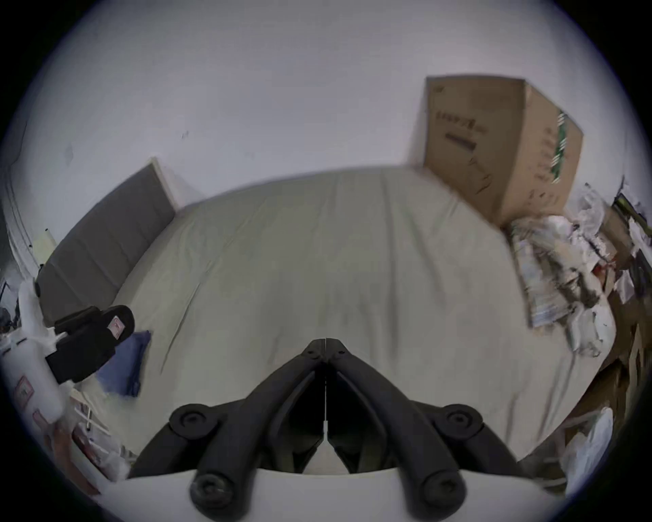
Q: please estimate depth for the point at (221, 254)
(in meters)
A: 0.534 m.
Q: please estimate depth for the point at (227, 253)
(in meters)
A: 0.532 m.
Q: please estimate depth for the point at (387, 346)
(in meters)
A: 0.298 m.
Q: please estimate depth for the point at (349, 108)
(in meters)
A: 0.709 m.
